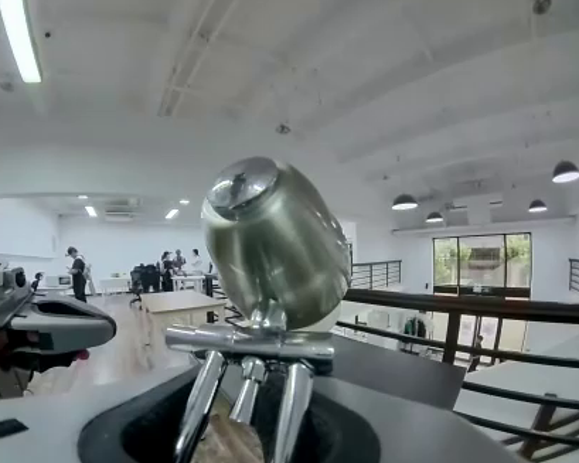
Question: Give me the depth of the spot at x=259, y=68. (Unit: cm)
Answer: Roughly 256.3 cm from the viewpoint.

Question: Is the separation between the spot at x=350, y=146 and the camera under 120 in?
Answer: no

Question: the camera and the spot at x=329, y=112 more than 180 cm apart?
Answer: yes

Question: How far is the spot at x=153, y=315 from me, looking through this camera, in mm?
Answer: It's roughly 1625 mm from the lens.

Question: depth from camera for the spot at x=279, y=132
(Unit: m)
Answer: The spot at x=279, y=132 sits about 2.855 m away.

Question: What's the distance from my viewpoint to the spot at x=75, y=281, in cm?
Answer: It's 307.2 cm away.

